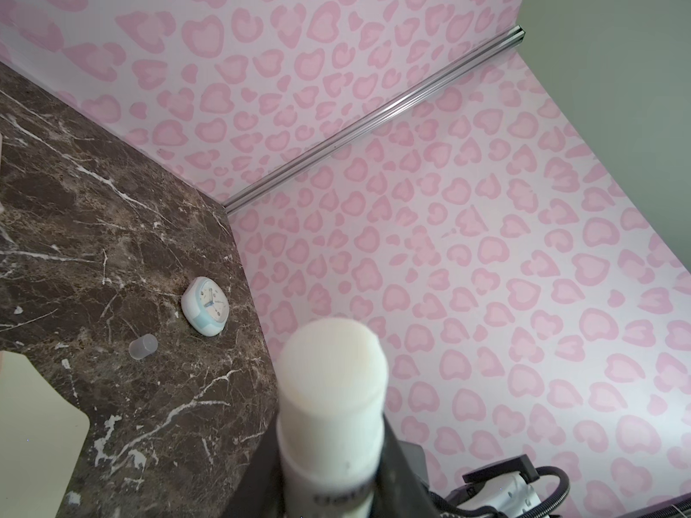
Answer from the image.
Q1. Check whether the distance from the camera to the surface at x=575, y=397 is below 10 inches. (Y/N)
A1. N

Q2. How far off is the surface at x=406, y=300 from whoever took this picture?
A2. 76.7 centimetres

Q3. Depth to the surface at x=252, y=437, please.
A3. 53.9 centimetres

